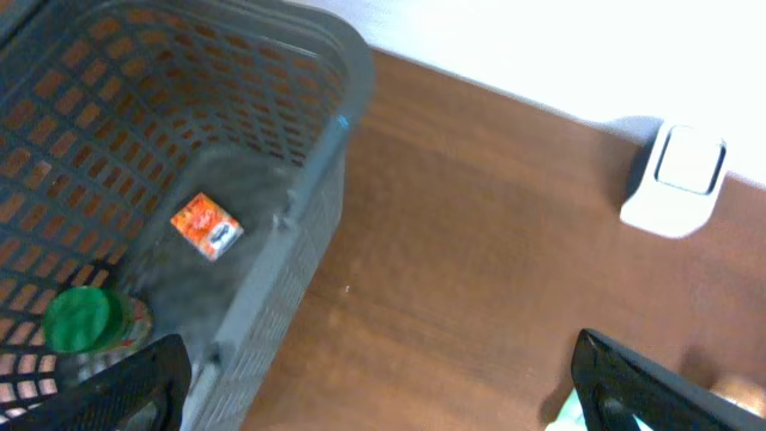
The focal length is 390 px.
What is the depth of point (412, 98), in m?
0.622
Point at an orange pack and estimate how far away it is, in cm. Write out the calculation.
Location: (206, 225)
Endpoints: (191, 242), (222, 208)
Apparent size = √((222 − 191)² + (242 − 208)²) = 46 px
True size ≈ 5.6 cm
Depth = focal length × true size ÷ apparent size = 390 × 5.6 ÷ 46 = 47.5 cm
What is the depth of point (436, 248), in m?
0.532
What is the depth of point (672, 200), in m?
0.488
